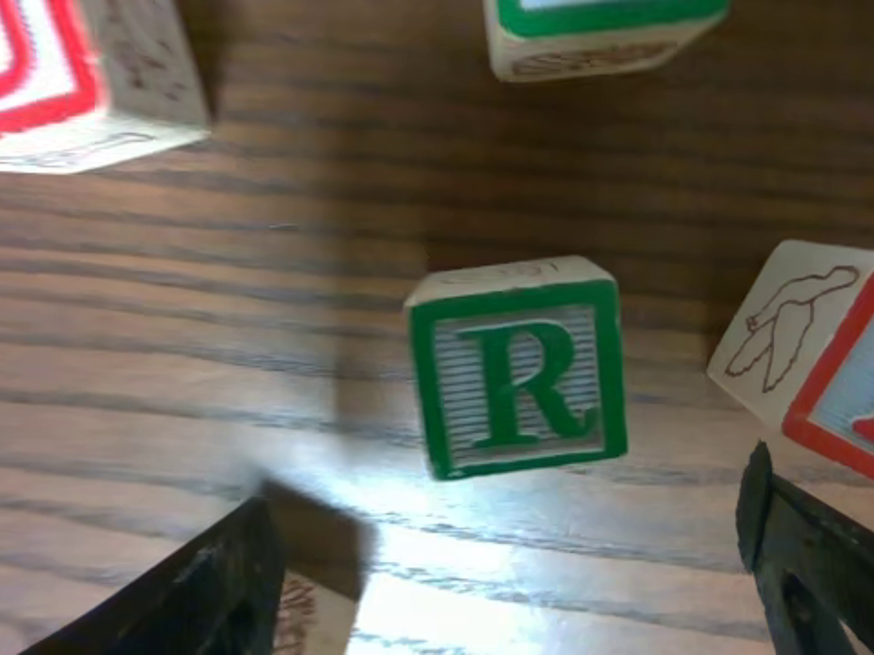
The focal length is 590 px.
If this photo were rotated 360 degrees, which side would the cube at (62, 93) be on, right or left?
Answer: left
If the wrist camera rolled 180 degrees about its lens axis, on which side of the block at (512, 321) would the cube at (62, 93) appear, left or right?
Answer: right
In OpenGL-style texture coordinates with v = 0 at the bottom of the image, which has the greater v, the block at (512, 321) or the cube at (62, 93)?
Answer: the cube
